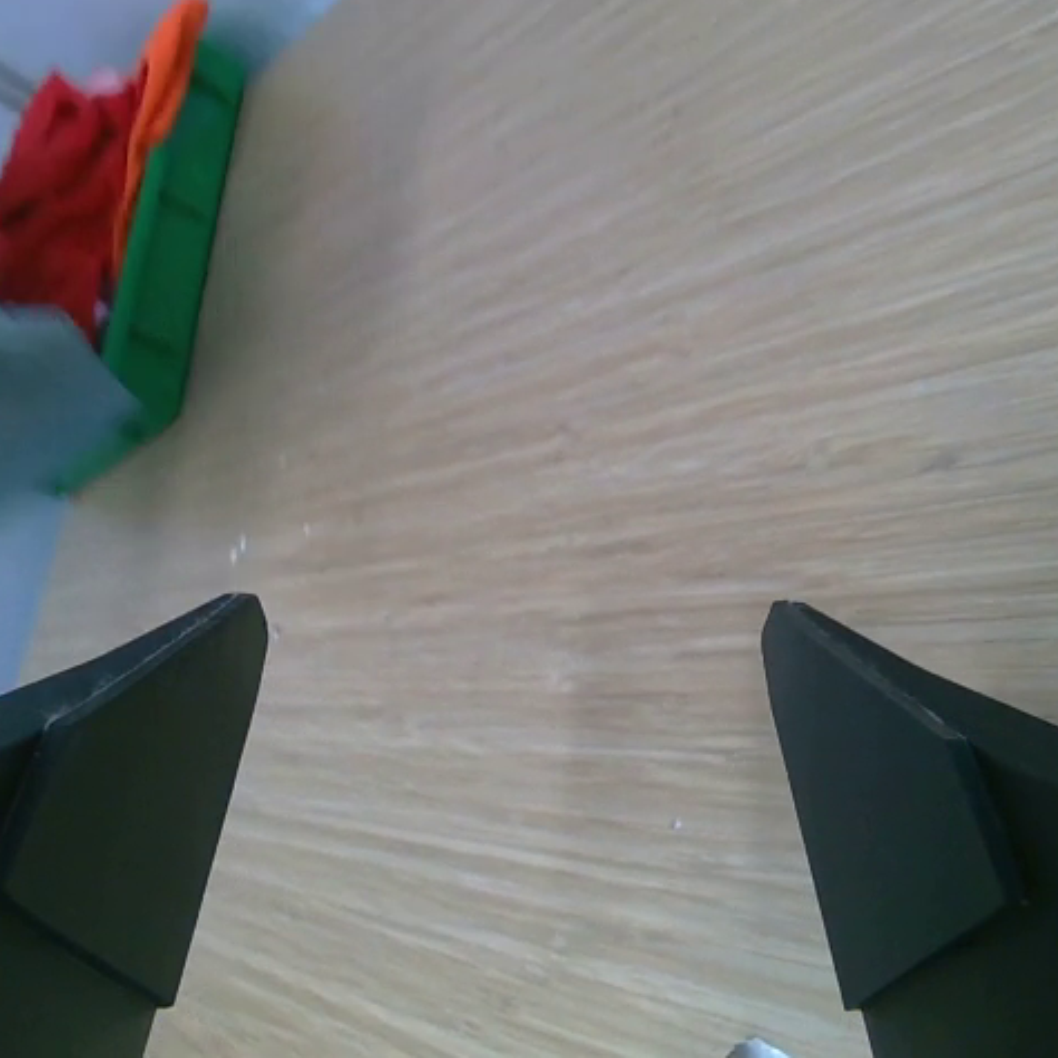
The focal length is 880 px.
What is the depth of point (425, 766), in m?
0.330
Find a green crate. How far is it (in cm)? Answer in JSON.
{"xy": [150, 333], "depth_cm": 60.1}
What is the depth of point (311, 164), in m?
0.577
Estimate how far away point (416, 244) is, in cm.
44.9
